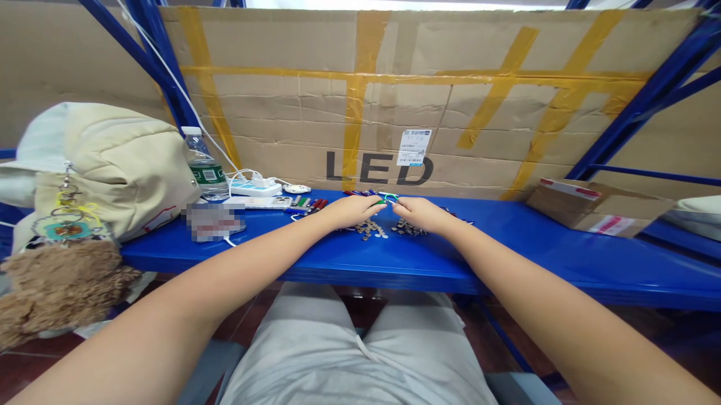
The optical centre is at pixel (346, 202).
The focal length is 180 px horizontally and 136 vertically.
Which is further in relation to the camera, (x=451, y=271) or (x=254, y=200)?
(x=254, y=200)

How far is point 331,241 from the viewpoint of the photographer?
313 mm

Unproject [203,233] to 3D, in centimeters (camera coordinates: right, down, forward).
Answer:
(-26.8, 7.6, 33.2)

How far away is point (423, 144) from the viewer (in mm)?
501

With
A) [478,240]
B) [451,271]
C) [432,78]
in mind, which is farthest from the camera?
[432,78]

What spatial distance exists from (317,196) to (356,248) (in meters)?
0.311

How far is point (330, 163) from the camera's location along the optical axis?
0.559m

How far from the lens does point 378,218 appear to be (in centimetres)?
39.8

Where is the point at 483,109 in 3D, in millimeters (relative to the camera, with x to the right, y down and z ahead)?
(335, -303, 433)

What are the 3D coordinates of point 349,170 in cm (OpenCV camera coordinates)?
(0.9, -13.9, 56.5)

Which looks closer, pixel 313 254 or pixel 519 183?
pixel 313 254

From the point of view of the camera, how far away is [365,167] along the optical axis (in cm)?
55.8

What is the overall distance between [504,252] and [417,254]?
0.404 feet

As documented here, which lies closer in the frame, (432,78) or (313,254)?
(313,254)

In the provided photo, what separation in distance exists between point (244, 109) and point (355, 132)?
0.310 metres

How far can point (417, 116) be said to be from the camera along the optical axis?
46.0 centimetres

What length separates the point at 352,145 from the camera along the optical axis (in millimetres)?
519

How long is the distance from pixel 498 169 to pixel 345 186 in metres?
0.474

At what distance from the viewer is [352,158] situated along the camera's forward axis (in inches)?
21.40

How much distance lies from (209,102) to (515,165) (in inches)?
35.15

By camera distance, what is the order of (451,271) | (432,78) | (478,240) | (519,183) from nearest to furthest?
(478,240) < (451,271) < (432,78) < (519,183)

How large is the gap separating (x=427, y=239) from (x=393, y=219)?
0.285 feet

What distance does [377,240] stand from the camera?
0.332 metres
